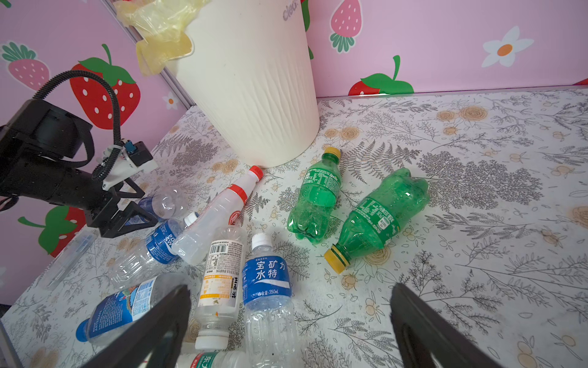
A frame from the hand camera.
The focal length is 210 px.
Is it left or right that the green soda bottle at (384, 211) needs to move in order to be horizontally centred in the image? Left.
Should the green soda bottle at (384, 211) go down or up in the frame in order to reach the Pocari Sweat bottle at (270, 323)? Down.
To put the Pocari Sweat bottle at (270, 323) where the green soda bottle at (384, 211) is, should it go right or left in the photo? Right.
